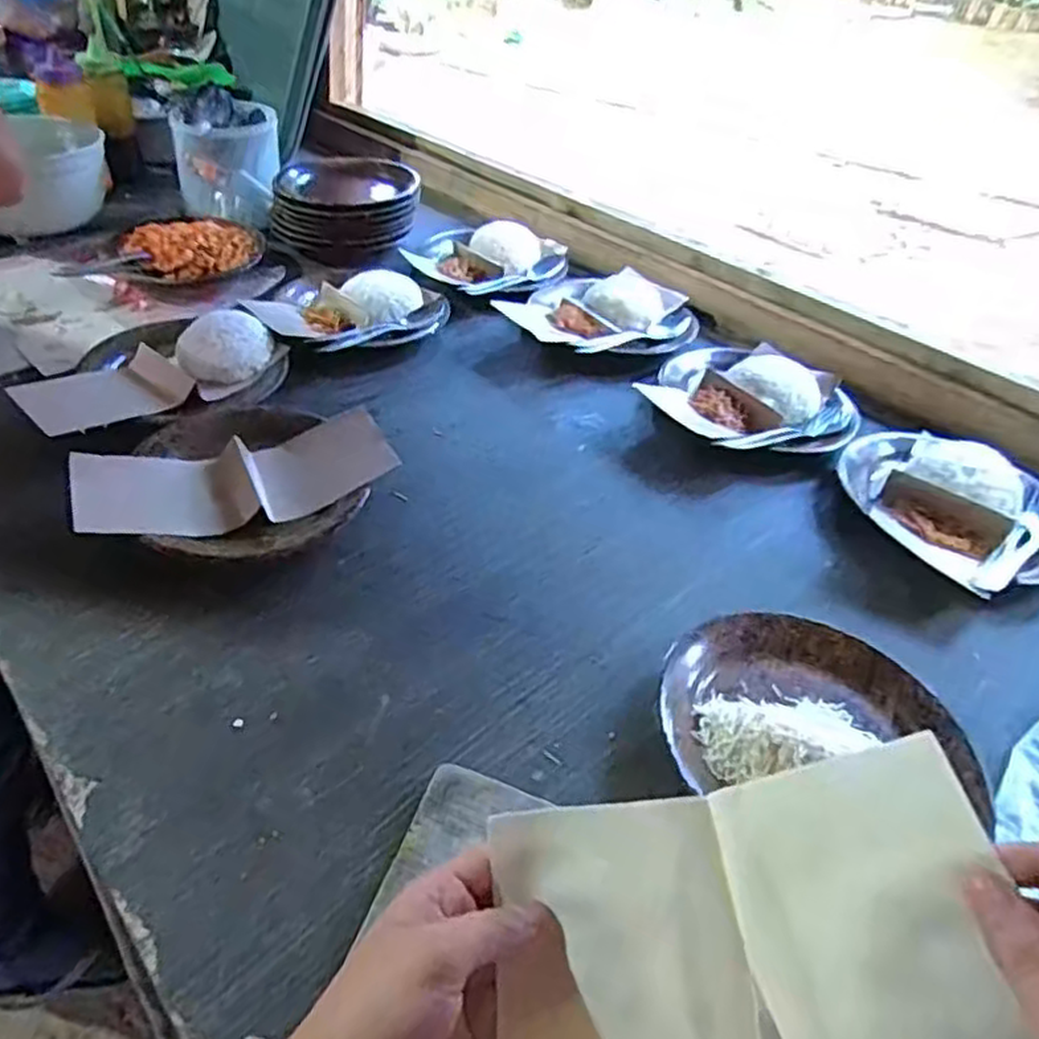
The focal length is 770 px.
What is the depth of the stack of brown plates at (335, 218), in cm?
106.8
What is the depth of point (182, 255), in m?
0.93
